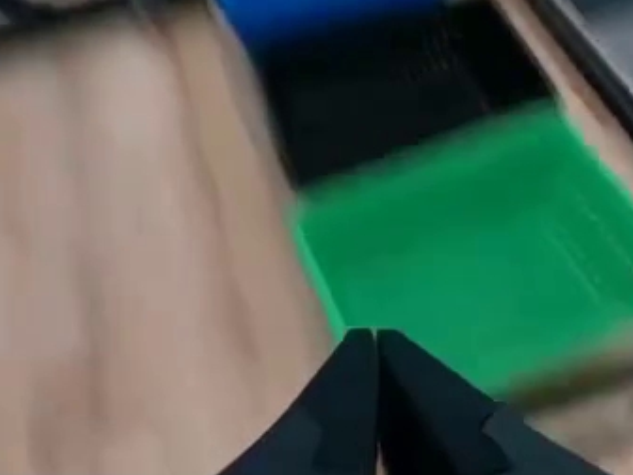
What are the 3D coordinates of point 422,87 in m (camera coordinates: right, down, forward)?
(0.073, -0.102, 0.415)

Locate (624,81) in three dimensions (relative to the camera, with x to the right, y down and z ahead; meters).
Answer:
(0.298, -0.150, 0.583)

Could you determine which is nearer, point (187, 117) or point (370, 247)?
point (370, 247)

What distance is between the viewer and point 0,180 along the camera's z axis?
0.59m

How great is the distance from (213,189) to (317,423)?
510mm

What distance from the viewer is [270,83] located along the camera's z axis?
41.4 cm

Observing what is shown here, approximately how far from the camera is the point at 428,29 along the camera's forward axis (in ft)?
1.38

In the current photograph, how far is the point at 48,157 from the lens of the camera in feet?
1.97

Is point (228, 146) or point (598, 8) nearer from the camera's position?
point (228, 146)

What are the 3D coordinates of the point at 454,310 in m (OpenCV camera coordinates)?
(0.074, 0.039, 0.323)

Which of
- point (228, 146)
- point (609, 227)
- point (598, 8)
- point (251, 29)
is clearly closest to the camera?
point (609, 227)

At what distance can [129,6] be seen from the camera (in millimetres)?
710

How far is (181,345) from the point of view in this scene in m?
0.49

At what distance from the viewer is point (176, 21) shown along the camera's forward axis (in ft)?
2.26

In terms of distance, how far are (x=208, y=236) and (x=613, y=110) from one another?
0.40m

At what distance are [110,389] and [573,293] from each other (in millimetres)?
349

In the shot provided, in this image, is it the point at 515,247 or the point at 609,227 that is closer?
the point at 609,227

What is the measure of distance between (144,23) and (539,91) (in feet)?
1.64

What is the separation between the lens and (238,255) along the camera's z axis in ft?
1.73

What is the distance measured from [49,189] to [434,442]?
58.1 cm

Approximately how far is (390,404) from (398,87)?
0.36m

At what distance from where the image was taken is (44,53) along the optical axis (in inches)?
26.72

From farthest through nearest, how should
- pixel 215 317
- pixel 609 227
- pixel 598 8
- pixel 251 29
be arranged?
pixel 598 8
pixel 215 317
pixel 251 29
pixel 609 227
